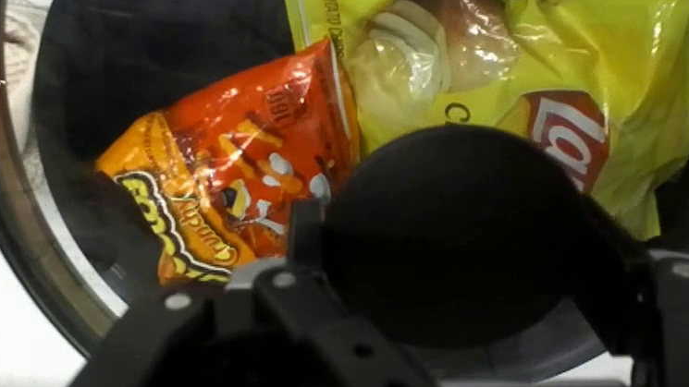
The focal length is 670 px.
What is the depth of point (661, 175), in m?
0.27
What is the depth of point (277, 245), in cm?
28.0
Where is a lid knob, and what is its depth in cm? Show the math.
Position in the image: (450, 228)
Opposite edges: (388, 145), (524, 328)
Size in the image = sqrt((524 - 388)^2 + (328 - 145)^2) = 228 px
Actual size ≈ 5.2 cm
Distance from the camera = focal length * actual size / size in the image = 670 * 5.2 / 228 = 15.3 cm
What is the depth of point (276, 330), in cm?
11.2
